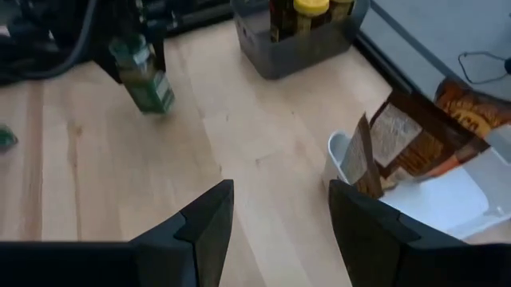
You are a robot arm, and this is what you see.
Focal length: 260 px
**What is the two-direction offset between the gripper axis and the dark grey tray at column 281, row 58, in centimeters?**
The gripper should go 2.5cm to the right and 3.9cm up.

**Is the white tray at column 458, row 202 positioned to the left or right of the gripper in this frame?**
It's right for the white tray at column 458, row 202.

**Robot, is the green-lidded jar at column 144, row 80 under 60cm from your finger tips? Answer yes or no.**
yes

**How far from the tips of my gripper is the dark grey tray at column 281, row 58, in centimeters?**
I'd put it at 31.9cm.

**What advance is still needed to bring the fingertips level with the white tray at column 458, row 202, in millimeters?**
176mm along the approach axis.

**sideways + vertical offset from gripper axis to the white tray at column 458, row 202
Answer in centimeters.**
To line the gripper up with the white tray at column 458, row 202 in its own frame, it should move 23.7cm to the right and 12.4cm down.

